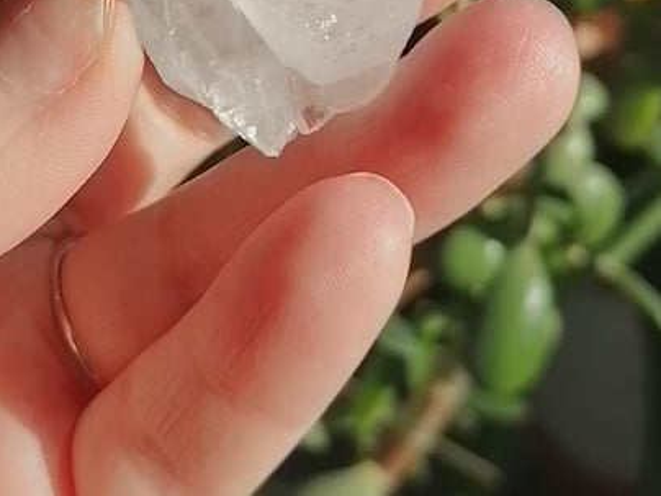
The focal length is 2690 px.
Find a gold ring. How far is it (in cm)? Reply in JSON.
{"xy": [66, 318], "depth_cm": 31.7}
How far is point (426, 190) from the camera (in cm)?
29.8
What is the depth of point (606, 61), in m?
0.362
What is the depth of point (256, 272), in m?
0.283
